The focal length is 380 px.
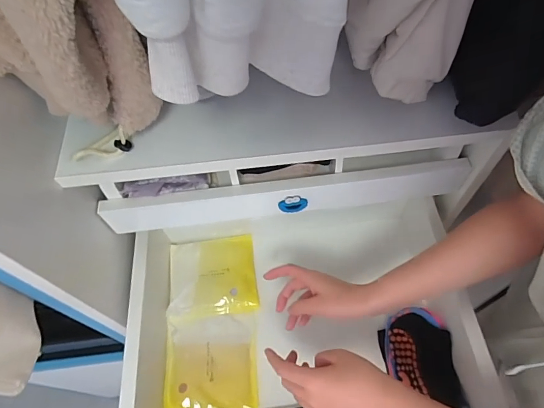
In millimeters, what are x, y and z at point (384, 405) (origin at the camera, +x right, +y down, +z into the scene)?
(109, 195, 362)

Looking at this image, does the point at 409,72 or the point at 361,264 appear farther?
the point at 361,264

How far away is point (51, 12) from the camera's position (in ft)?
0.734

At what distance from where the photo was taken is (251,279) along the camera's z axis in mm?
649

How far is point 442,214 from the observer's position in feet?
1.866

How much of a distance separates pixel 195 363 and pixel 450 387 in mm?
368

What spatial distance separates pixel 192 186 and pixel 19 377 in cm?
26.4

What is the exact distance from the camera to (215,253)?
674 mm

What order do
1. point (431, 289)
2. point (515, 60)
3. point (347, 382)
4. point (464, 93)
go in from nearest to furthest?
point (515, 60) < point (464, 93) < point (347, 382) < point (431, 289)

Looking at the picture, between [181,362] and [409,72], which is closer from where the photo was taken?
[409,72]

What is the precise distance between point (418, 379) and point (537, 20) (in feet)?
1.505

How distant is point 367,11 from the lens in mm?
311

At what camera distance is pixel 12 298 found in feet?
1.261

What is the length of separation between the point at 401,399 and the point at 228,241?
15.98 inches

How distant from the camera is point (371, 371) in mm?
386

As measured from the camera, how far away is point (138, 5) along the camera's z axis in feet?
0.627

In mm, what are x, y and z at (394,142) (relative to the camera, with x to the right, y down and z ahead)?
(132, -66, 403)

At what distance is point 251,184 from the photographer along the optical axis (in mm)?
490

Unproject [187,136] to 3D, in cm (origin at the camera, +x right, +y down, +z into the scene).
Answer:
(-8.5, -6.9, 39.2)

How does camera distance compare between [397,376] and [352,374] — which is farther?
[397,376]

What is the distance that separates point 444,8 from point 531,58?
0.299ft

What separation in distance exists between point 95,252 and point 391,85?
0.415 meters

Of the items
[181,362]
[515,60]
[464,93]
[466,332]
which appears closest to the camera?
[515,60]
